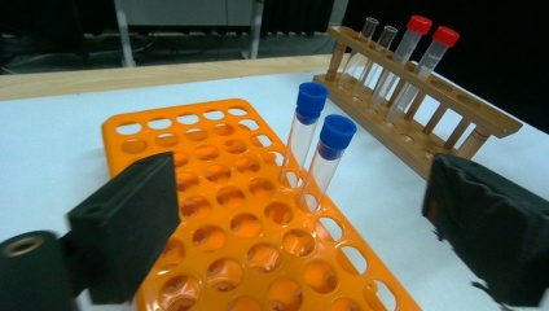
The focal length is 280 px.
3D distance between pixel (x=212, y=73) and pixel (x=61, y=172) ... 271 mm
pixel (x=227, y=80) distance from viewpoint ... 390 mm
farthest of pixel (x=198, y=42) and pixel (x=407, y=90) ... pixel (x=198, y=42)
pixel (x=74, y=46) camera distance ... 1361 mm
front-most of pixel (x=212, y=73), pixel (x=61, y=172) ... pixel (x=61, y=172)
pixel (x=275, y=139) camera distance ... 231 mm
